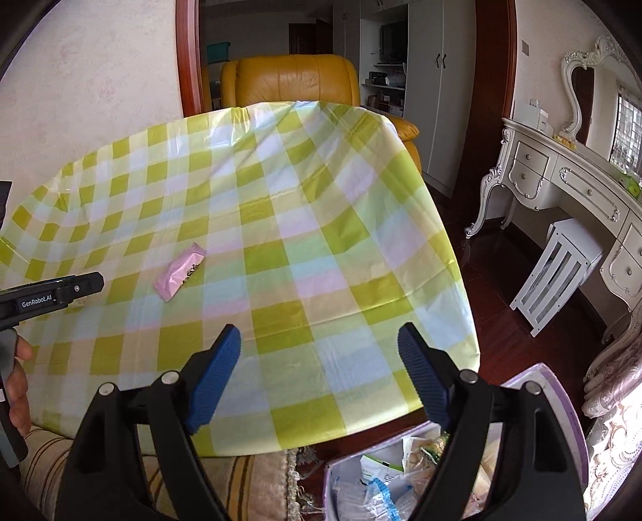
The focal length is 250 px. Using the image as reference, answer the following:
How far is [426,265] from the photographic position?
0.255 m

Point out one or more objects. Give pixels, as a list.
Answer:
- snack box (562, 397)

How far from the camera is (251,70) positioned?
1015mm

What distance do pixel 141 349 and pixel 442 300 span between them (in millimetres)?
335

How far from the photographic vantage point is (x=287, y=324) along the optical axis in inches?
9.64

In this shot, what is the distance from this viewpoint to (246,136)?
510 mm

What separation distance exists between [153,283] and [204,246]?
97 millimetres

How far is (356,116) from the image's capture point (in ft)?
1.122

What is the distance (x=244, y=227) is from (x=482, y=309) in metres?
1.101

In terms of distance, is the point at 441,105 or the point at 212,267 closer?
the point at 212,267

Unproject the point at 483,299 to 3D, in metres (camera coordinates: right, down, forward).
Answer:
(0.797, 0.174, 1.011)

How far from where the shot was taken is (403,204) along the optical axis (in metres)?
0.276

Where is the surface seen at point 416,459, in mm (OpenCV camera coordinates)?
(118, 240, 214)

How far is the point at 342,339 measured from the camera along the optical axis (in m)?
0.231

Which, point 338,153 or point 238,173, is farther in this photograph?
point 238,173

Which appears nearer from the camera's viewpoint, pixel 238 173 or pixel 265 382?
pixel 265 382

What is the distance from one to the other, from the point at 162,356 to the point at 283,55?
155.5 centimetres

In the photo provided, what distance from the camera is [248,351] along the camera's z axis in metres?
0.221
